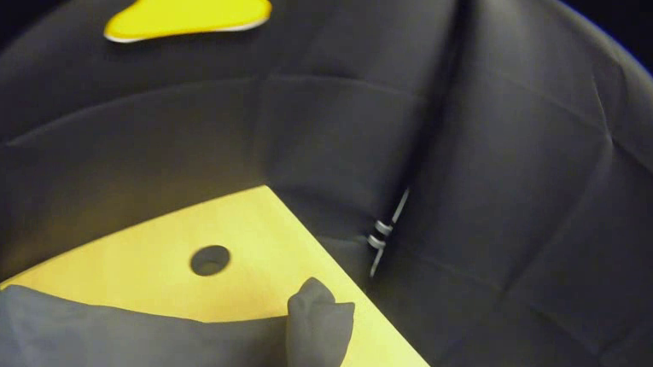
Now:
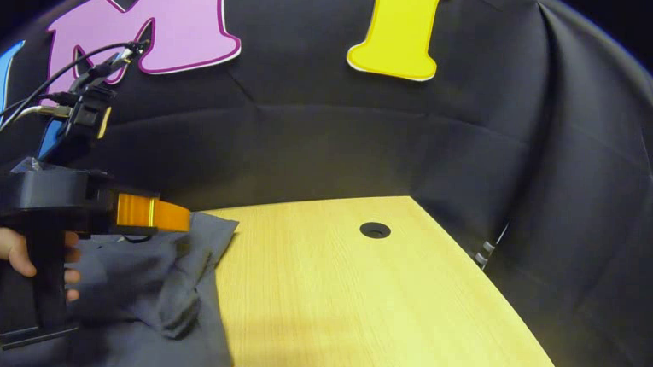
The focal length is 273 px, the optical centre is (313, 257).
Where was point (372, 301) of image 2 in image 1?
out of view
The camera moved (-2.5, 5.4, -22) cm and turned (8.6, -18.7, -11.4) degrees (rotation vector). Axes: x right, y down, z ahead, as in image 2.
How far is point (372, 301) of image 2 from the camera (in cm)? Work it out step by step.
Match in image 1: out of view, so can't triangulate
Depth ≈ 32.8 cm
